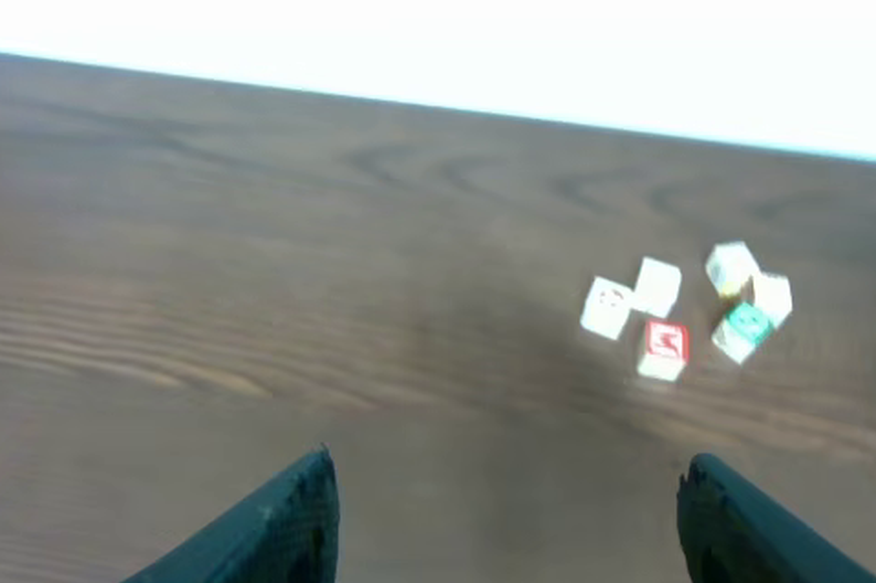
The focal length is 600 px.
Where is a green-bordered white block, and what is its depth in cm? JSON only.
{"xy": [745, 329], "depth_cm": 45.6}
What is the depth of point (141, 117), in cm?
57.8
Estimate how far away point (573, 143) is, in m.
0.617
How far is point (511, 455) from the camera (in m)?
0.408
